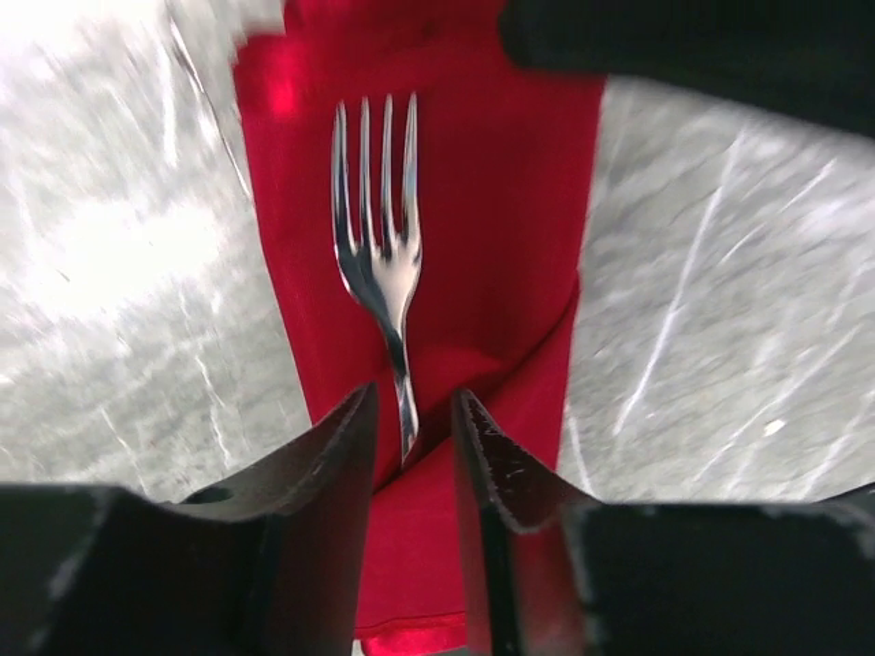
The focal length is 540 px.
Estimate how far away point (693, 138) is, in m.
0.16
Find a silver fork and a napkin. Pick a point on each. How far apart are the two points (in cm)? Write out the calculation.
Silver fork: at (378, 269), depth: about 14.7 cm
Napkin: at (506, 133), depth: about 13.7 cm
Offset across the image: about 4.8 cm
Depth offset = 14.7 - 13.7 = 1.0 cm
Distance = sqrt(offset across the image^2 + depth offset^2) = sqrt(4.8^2 + 1.0^2) = 4.9 cm
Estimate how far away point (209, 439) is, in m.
0.17
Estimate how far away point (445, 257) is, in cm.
15.1
